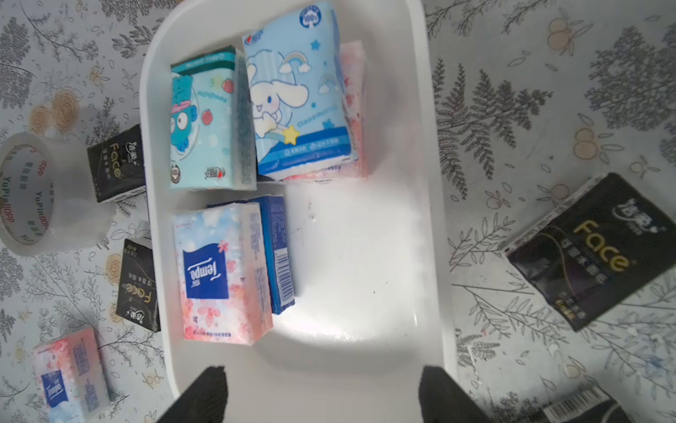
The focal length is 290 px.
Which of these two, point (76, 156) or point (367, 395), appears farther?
point (76, 156)

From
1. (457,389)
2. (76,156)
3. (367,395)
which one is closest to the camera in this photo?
(457,389)

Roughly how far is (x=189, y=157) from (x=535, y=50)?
20.8cm

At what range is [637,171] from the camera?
164 mm

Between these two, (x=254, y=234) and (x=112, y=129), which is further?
(x=112, y=129)

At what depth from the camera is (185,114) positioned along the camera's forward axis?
16.5 cm

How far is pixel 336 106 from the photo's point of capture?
0.467 feet

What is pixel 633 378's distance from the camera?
166mm

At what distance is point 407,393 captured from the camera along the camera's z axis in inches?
7.13

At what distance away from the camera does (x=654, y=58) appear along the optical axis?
0.162 m

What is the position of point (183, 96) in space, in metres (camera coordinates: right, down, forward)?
(-0.091, -0.063, 0.166)

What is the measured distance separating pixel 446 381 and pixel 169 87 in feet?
0.670

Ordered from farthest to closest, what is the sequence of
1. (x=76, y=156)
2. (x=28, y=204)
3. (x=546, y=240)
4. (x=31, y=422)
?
(x=31, y=422)
(x=28, y=204)
(x=76, y=156)
(x=546, y=240)

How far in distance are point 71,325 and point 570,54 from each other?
465 millimetres

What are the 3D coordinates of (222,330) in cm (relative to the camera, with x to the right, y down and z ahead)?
(-6.7, 6.3, 16.0)

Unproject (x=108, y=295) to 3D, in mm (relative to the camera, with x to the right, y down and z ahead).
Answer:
(-226, 77, 269)

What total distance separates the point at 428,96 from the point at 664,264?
134 millimetres

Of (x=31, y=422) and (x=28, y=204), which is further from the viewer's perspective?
(x=31, y=422)

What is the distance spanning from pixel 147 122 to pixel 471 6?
0.680ft

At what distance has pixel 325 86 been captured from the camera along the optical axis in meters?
0.141

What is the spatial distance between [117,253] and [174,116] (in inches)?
6.83

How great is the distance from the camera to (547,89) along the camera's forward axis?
0.570 feet

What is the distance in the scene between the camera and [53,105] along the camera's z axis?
0.283m
